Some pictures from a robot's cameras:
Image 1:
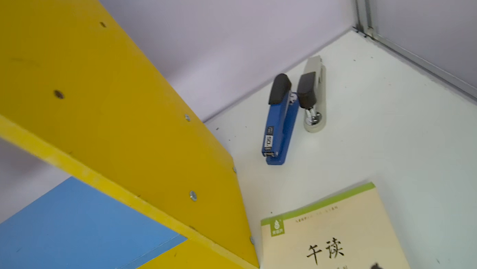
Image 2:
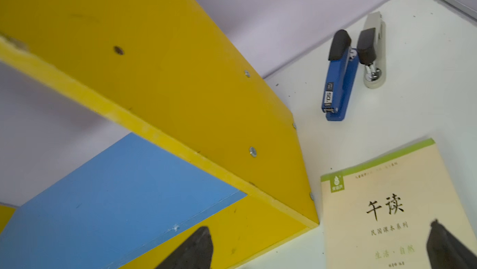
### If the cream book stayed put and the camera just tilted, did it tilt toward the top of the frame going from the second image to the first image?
Yes

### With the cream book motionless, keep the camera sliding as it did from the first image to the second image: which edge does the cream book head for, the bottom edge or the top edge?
The top edge

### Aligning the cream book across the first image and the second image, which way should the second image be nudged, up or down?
Down

